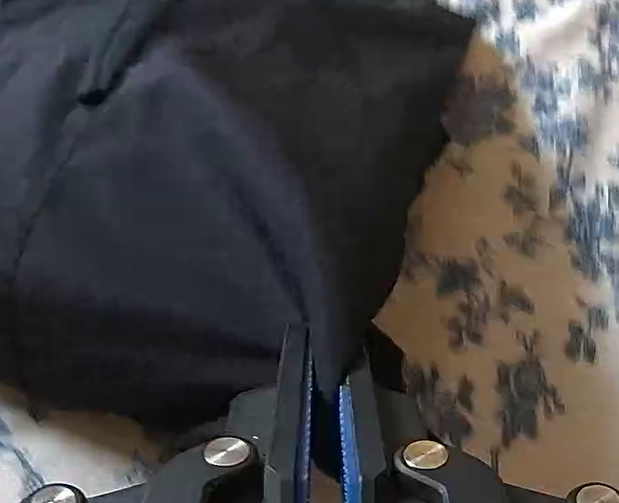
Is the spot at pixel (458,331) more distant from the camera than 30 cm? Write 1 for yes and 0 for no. 0
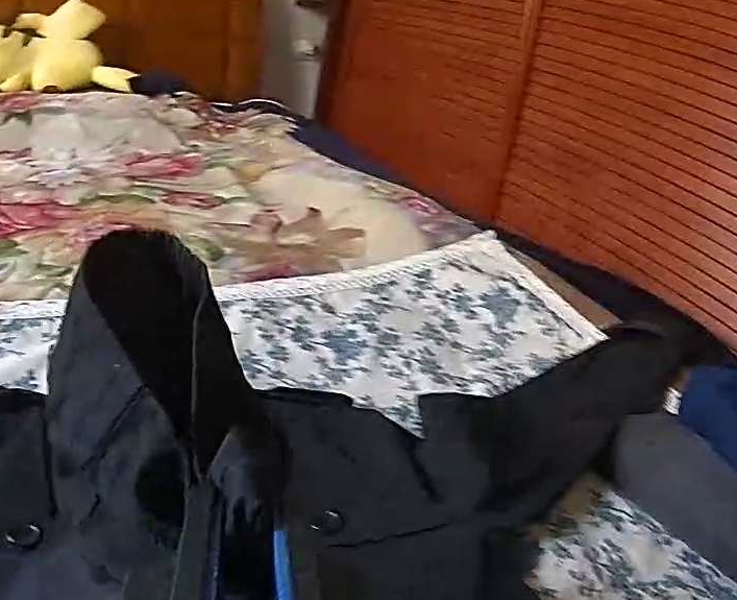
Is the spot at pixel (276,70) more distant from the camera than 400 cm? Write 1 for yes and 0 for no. 0
